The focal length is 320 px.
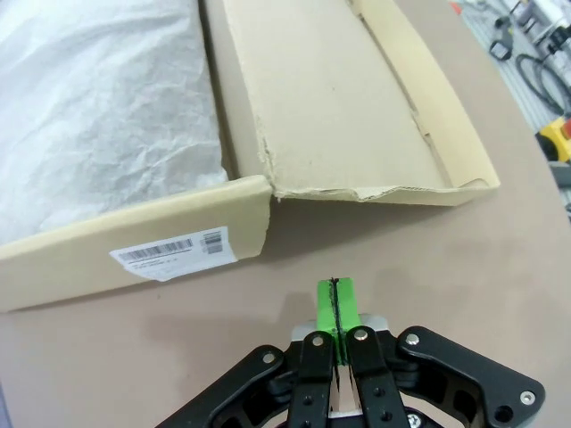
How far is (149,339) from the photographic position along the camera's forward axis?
19.4 centimetres

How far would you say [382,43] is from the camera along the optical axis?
30.5cm

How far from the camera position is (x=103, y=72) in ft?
0.512

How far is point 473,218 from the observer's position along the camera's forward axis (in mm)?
262

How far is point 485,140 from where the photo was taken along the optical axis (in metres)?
0.296

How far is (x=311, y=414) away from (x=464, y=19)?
84.2 cm

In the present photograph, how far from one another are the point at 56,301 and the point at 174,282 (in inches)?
3.74

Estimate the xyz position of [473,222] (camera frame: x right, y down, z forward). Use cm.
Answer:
(16.8, 0.2, 26.0)

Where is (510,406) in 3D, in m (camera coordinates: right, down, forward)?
(0.062, 0.051, 0.063)

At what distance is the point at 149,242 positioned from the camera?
0.116 meters

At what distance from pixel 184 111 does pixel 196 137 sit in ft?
0.063

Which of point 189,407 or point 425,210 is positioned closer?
point 189,407

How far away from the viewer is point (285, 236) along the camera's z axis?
0.230m

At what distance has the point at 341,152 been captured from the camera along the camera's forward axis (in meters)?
0.148

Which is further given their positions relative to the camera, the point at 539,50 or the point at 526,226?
the point at 539,50

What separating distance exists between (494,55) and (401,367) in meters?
0.758

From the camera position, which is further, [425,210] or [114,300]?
[425,210]
